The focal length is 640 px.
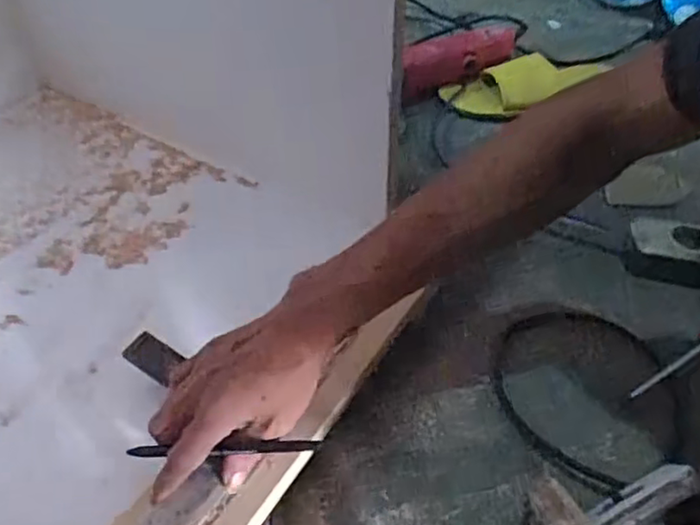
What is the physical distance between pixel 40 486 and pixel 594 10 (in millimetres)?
1125

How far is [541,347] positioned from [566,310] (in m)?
0.057

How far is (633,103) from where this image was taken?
404 millimetres

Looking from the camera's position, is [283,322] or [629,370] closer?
[283,322]

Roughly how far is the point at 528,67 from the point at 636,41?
270 millimetres

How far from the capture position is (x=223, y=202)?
0.681 meters

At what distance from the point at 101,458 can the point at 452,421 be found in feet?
0.922

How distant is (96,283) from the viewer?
23.73 inches

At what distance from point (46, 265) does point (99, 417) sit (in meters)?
0.189

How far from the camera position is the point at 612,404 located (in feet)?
1.882

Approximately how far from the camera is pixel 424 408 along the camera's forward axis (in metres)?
0.552

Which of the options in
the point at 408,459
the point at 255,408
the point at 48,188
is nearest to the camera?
the point at 255,408

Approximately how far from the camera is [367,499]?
0.497m

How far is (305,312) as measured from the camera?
44.8 centimetres

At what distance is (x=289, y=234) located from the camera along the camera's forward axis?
686 mm

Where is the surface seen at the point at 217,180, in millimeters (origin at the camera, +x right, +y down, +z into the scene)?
(-146, -90, 704)

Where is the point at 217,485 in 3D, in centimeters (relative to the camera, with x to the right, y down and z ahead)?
(-9.4, 15.8, 45.5)

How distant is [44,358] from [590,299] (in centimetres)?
51.3

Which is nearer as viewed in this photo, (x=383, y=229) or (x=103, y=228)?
(x=383, y=229)

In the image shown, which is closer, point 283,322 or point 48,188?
point 283,322

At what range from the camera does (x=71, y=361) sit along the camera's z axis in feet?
1.774

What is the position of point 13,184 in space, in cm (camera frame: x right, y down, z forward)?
(-35.9, -8.3, 68.9)

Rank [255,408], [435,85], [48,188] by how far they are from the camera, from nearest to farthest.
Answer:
[255,408] < [48,188] < [435,85]
